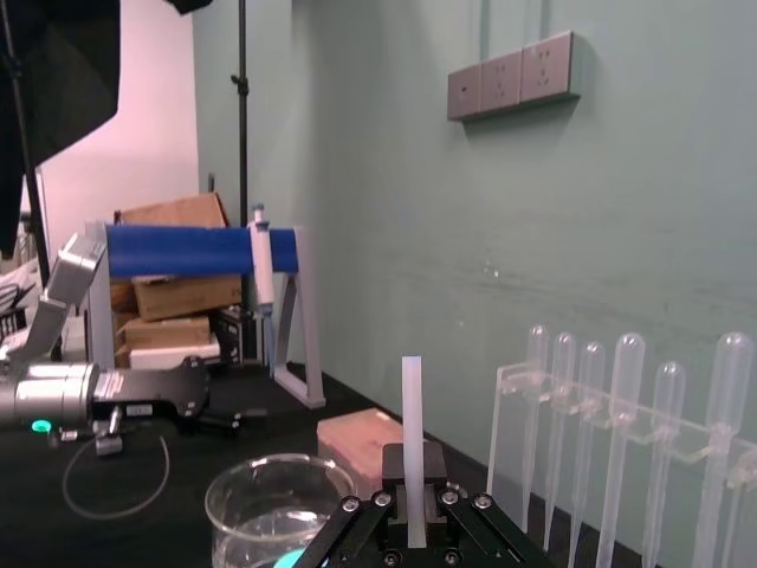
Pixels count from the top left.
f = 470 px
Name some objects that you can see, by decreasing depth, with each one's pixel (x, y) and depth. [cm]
cardboard box: [157, 298], 179.0 cm
cardboard box: [137, 334], 170.8 cm
pipette: [260, 245], 66.1 cm
cardboard box: [356, 441], 50.3 cm
glass beaker: [261, 510], 32.2 cm
pipette: [538, 337], 32.1 cm
pipette: [563, 355], 30.3 cm
pipette: [591, 361], 28.2 cm
pipette: [629, 350], 25.7 cm
clear test tube rack: [687, 443], 24.5 cm
pipette: [670, 379], 24.2 cm
pipette: [735, 350], 22.5 cm

